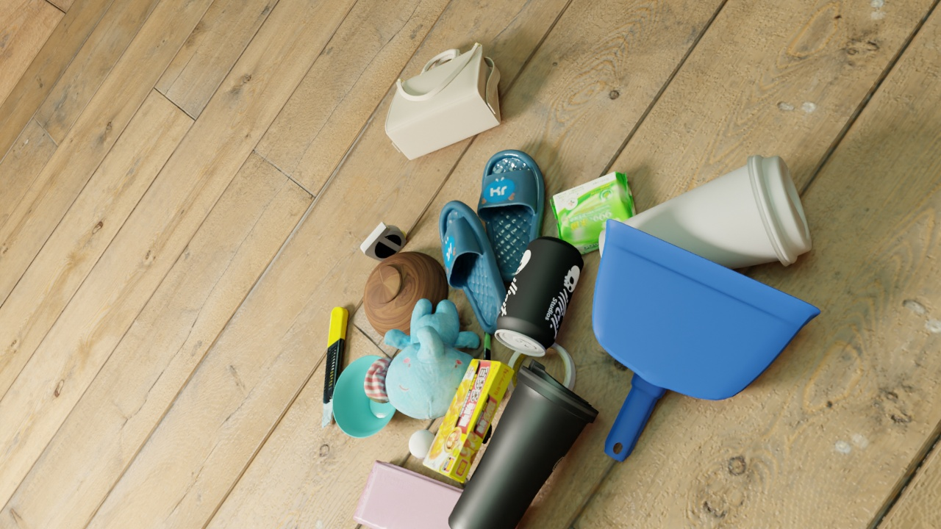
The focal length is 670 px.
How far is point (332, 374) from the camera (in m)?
1.073
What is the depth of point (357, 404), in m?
0.981
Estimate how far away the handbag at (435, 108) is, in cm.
113.2
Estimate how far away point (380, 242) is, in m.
1.081
